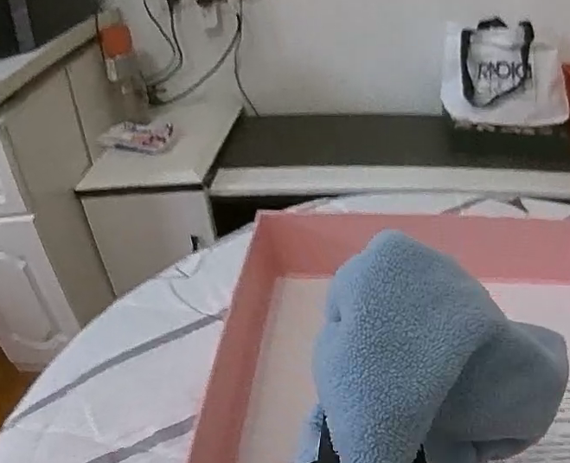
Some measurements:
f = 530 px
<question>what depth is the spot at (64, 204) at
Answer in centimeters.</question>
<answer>138.4 cm from the camera.</answer>
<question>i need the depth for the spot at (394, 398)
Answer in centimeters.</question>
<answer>The spot at (394, 398) sits about 9.8 cm away.</answer>
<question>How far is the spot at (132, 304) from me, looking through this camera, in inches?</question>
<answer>That's 16.8 in.</answer>
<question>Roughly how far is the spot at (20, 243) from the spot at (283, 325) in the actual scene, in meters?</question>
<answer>Approximately 1.182 m.</answer>
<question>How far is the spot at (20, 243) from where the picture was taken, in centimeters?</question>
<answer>Estimated at 133.4 cm.</answer>
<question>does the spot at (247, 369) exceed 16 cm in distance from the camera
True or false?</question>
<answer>true</answer>
